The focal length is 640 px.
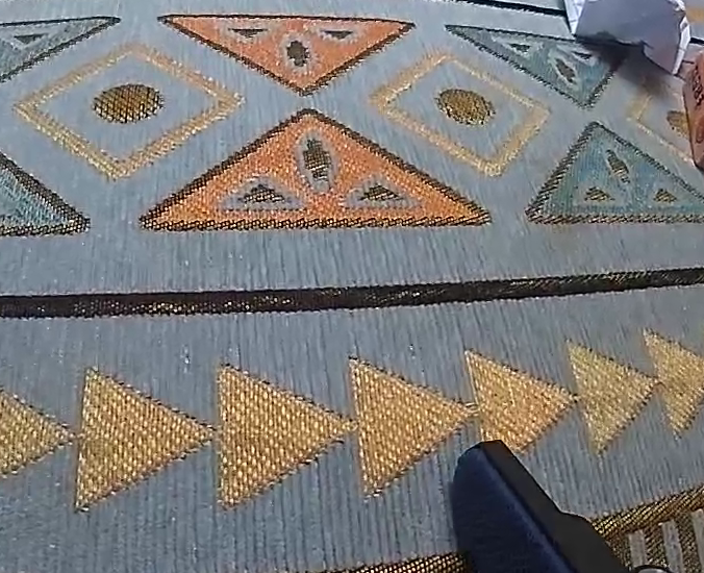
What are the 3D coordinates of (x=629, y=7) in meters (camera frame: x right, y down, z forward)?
(0.110, -0.099, 0.209)

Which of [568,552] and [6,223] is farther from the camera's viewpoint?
[6,223]

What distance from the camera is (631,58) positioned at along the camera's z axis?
0.236 m

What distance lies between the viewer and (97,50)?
0.171 m

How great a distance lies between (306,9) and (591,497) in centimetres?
16.9

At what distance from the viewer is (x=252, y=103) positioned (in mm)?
170

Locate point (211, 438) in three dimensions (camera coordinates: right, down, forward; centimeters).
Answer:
(-2.5, 2.8, 11.5)

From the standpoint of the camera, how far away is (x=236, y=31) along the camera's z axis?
18.8 centimetres

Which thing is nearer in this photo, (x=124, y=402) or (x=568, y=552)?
(x=568, y=552)

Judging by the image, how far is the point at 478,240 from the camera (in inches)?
6.24

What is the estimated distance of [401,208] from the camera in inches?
6.25

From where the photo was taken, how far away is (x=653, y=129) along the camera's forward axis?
209mm

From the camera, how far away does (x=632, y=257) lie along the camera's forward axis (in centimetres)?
16.9

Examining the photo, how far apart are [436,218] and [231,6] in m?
0.102

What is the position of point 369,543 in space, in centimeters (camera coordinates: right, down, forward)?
(0.5, 4.7, 11.1)

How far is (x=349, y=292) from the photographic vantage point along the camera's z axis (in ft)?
0.463

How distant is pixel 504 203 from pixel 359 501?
0.090 meters

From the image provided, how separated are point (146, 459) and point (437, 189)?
0.099 metres

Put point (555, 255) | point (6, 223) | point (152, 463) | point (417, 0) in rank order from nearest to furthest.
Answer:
1. point (152, 463)
2. point (6, 223)
3. point (555, 255)
4. point (417, 0)

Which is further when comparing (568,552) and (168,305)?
(168,305)

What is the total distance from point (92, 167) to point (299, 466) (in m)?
0.087

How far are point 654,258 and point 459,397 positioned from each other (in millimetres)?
82

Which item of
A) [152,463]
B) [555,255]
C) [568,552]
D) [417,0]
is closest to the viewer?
[568,552]
